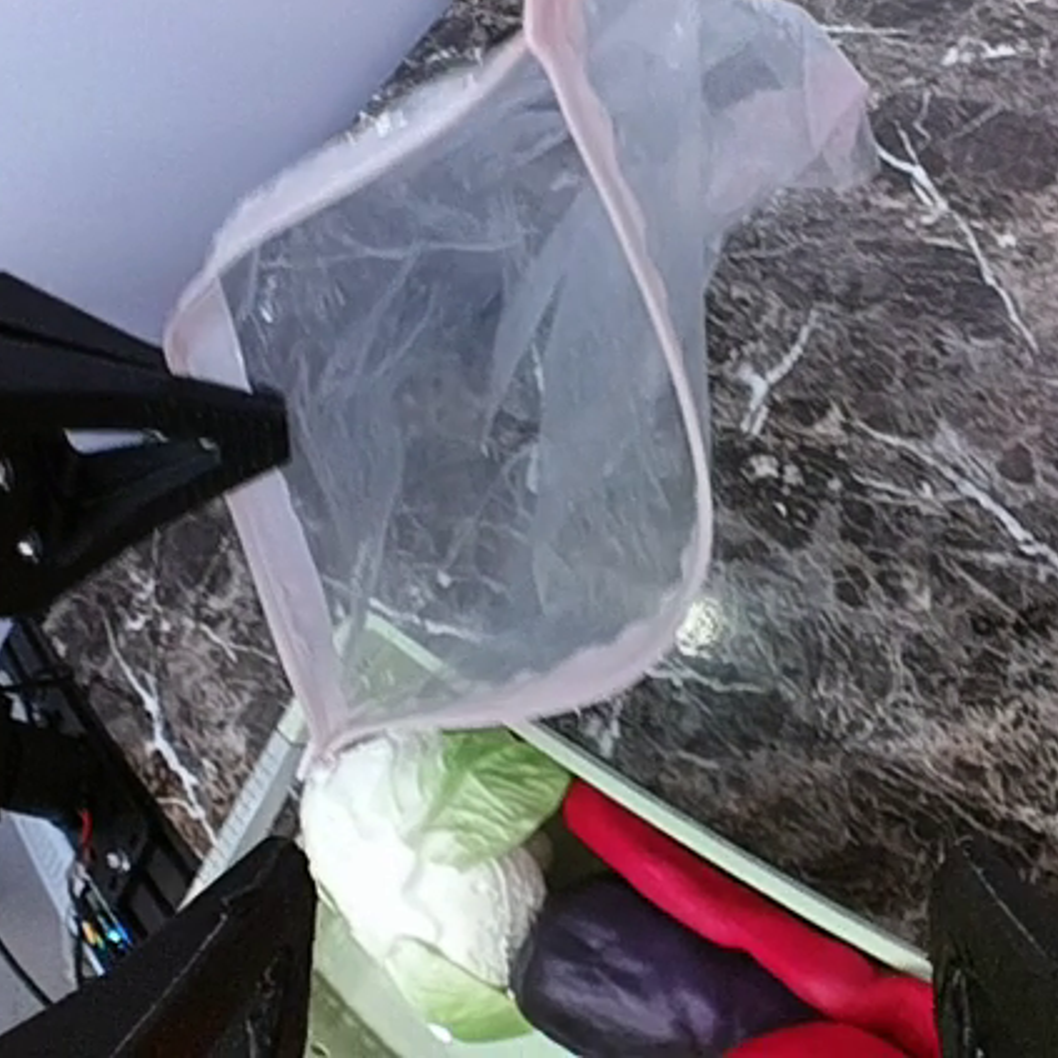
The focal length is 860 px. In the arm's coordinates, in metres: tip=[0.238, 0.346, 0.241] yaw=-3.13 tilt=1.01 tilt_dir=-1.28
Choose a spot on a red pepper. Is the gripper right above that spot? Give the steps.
Red pepper: at (824, 971)
Going straight down, the gripper lands at: (884, 881)
Offset right in the picture ≈ -0.005 m
Offset up in the picture ≈ -0.024 m
Picture right, in the arm's axes = (cos(yaw), sin(yaw)) = (cos(-3.13), sin(-3.13)) = (-1.000, -0.012)
Picture up, in the arm's axes = (-sin(yaw), cos(yaw)) = (0.012, -1.000)
Move = offset right × picture right + offset up × picture up = -0.005 × (-1.000, -0.012) + (-0.024) × (0.012, -1.000) = (0.005, 0.024) m
Target = tip + move = (0.238, 0.346) + (0.005, 0.024) = (0.243, 0.370) m
Length of the move = √(0.005² + 0.024²) = 0.025 m
Lined up (within 0.02 m)? 0.025 ≥ 0.02, so no
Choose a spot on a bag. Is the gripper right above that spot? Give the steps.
Bag: at (451, 406)
Going straight down, the gripper lands at: (884, 881)
Offset right in the picture ≈ -0.052 m
Offset up in the picture ≈ 0.099 m
Picture right, in the arm's axes = (cos(yaw), sin(yaw)) = (cos(-3.13), sin(-3.13)) = (-1.000, -0.012)
Picture up, in the arm's axes = (-sin(yaw), cos(yaw)) = (0.012, -1.000)
Move = offset right × picture right + offset up × picture up = -0.052 × (-1.000, -0.012) + 0.099 × (0.012, -1.000) = (0.053, -0.098) m
Target = tip + move = (0.238, 0.346) + (0.053, -0.098) = (0.291, 0.248) m
Length of the move = √(0.053² + (-0.098)²) = 0.111 m
Lined up (within 0.02 m)? 0.111 ≥ 0.02, so no
